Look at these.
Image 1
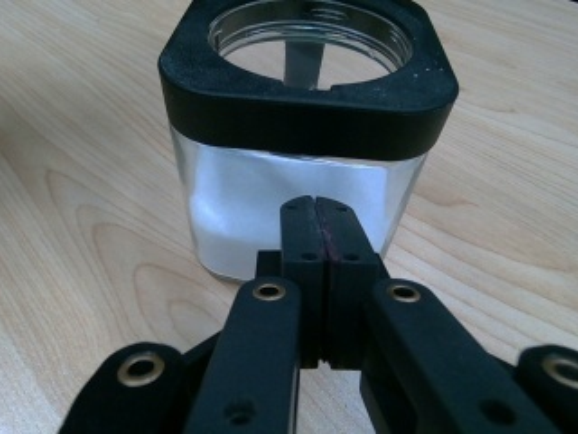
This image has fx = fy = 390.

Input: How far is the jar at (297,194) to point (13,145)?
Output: ~16.9 centimetres
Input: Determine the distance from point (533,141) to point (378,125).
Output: ~17.7 centimetres
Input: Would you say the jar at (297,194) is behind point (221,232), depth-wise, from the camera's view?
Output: no
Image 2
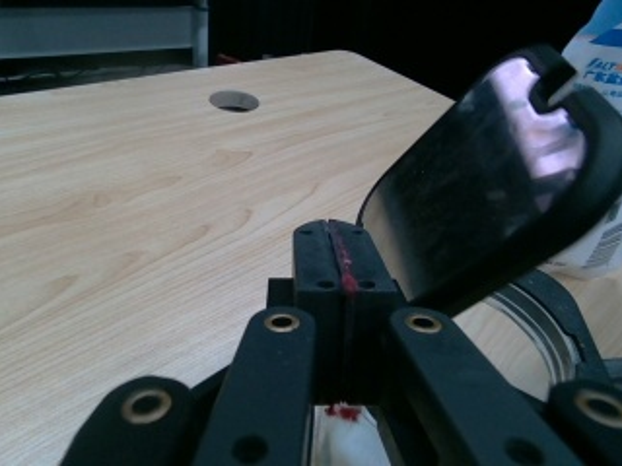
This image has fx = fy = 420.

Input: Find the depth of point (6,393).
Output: ~16.7 centimetres
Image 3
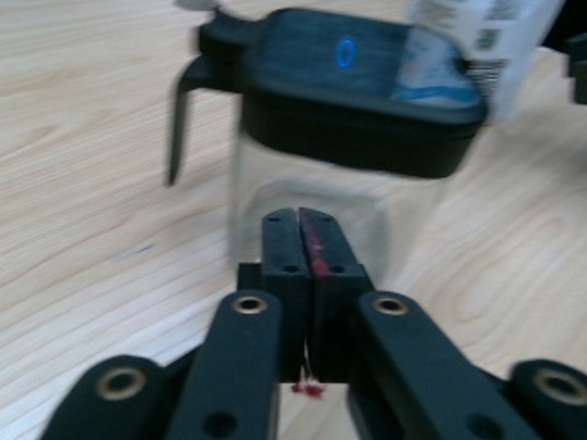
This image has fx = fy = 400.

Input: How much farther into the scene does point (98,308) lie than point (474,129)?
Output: ~3.1 centimetres
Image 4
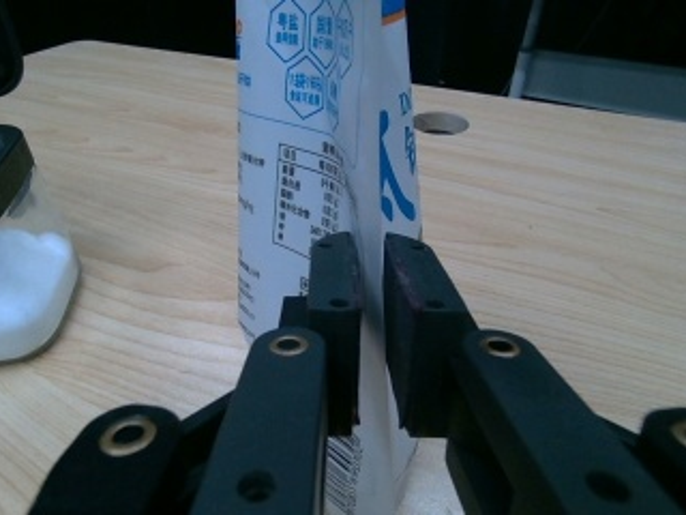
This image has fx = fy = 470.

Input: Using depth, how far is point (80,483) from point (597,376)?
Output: ~19.8 centimetres
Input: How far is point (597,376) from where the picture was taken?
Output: ~19.4 centimetres
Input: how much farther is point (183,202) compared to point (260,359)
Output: ~23.4 centimetres
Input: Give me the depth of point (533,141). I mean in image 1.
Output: ~21.9 centimetres
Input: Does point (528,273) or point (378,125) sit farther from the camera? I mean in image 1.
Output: point (528,273)
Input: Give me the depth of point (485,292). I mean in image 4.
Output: ~23.4 centimetres
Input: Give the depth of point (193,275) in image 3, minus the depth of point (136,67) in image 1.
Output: -8.4 centimetres
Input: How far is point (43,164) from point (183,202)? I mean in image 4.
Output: ~13.8 centimetres
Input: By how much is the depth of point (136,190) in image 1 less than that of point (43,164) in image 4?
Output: 17.3 centimetres
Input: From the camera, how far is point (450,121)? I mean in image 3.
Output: ~11.1 centimetres
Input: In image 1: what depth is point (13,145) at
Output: ~19.1 centimetres
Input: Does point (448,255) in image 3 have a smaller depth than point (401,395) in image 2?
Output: no
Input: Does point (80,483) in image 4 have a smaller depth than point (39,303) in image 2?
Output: yes
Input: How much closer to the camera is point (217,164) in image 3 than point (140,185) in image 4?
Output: 10.0 centimetres
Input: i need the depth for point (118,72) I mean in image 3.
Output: ~27.6 centimetres
